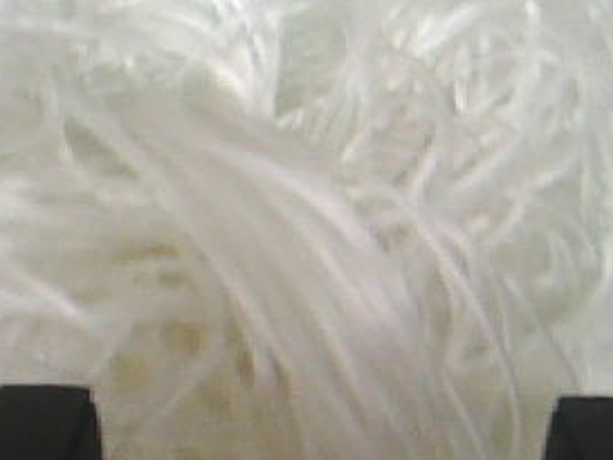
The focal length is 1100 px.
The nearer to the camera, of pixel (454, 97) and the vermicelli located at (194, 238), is the vermicelli located at (194, 238).
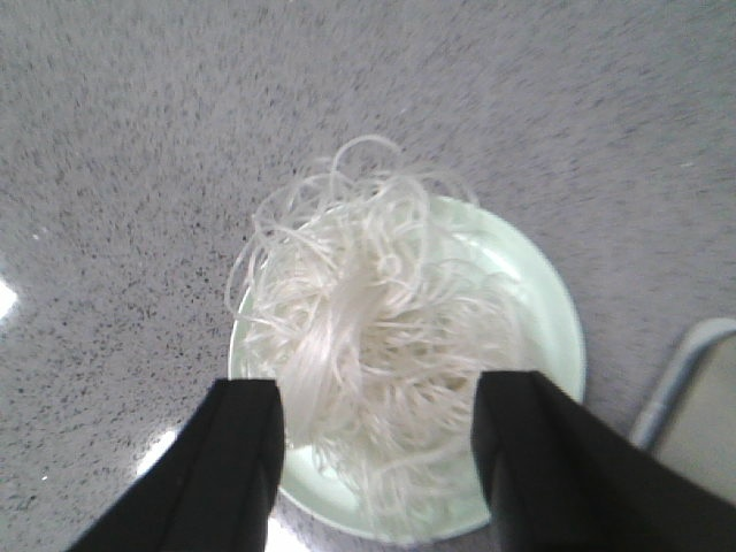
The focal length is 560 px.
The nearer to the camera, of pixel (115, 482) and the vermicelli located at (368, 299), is the vermicelli located at (368, 299).
